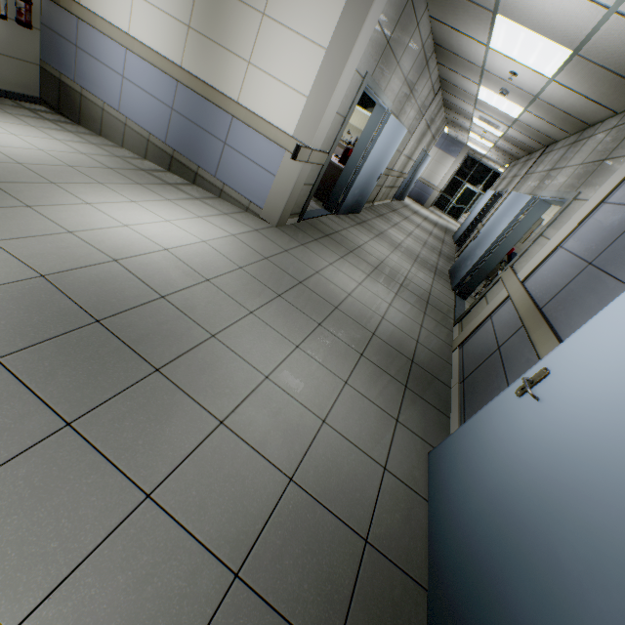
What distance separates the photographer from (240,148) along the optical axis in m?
4.37

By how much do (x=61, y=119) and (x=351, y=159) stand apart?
502 centimetres

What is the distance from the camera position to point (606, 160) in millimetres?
3553

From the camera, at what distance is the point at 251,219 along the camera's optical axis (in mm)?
4441

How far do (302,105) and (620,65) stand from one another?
133 inches

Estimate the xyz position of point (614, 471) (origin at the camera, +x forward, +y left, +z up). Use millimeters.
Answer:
(1118, -1081, -568)

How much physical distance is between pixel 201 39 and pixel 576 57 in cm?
450

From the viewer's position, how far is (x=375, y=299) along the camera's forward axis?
165 inches

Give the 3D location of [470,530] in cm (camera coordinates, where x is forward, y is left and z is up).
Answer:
(155, -78, -108)

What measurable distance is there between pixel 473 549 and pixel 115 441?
69.1 inches

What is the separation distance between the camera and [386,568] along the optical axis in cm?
159

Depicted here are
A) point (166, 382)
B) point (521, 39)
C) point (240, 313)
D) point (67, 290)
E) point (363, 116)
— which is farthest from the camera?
point (363, 116)

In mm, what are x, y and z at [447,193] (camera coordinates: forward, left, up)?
(19141, -8284, 7267)

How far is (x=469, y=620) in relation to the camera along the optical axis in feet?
4.20

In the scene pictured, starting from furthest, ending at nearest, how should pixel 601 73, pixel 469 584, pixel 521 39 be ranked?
pixel 521 39, pixel 601 73, pixel 469 584

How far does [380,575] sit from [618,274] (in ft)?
7.73

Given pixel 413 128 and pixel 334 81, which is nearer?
pixel 334 81

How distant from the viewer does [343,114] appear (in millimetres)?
4227

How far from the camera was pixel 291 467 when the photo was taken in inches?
70.1

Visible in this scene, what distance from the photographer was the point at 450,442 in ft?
7.04

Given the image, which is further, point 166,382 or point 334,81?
point 334,81

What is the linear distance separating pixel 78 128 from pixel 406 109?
6.17m

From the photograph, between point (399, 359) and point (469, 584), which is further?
point (399, 359)
